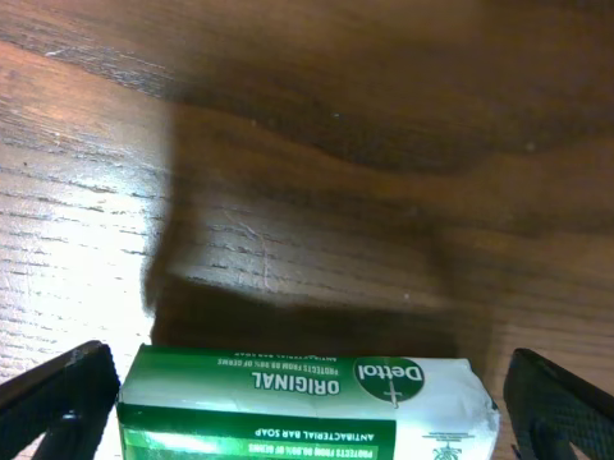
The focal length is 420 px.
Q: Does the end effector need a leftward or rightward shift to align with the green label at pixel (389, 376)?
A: Right
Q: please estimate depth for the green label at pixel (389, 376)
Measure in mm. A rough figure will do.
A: 96 mm
